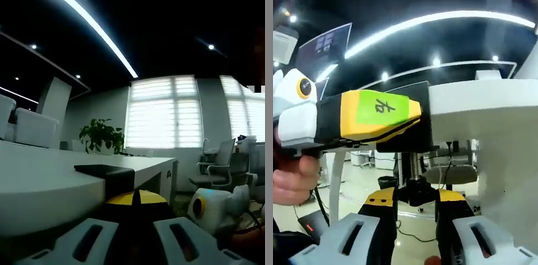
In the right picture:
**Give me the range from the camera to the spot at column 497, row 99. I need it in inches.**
2.5 inches from the camera.

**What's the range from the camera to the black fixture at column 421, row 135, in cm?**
The depth is 8.4 centimetres.

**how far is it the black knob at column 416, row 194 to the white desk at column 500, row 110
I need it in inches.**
Best guess: 4.1 inches.

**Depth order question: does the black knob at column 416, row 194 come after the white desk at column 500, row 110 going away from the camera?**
Yep

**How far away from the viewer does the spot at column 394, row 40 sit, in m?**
Looks like 2.069 metres.

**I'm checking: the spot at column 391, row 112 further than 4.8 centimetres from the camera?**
Yep

